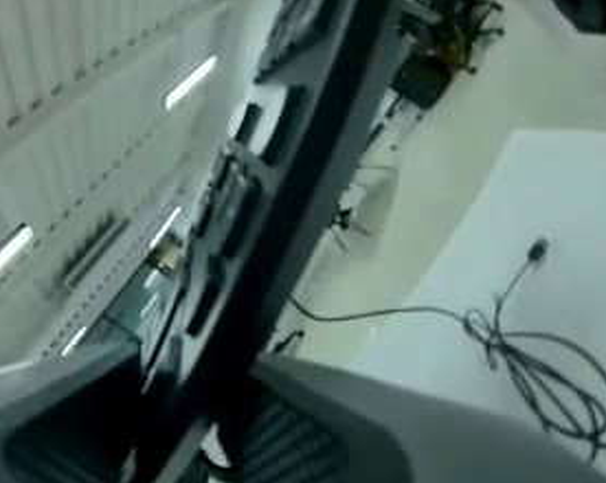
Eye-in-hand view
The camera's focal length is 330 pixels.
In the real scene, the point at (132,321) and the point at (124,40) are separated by three hundred eighty-one centimetres, point to point.
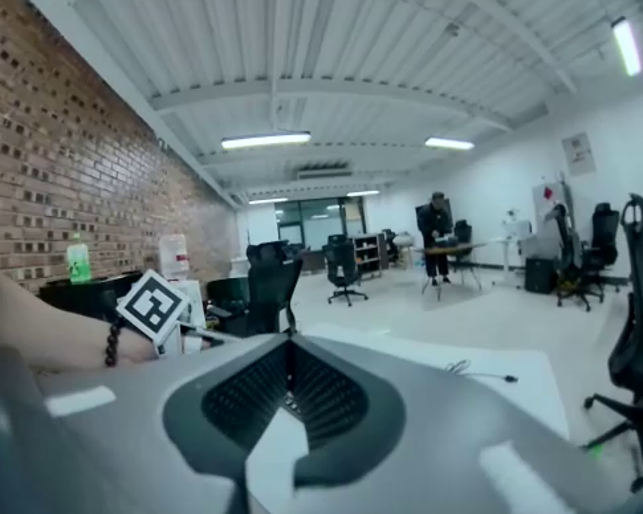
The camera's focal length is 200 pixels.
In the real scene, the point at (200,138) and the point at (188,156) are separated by thirty-nine centimetres, point to point.
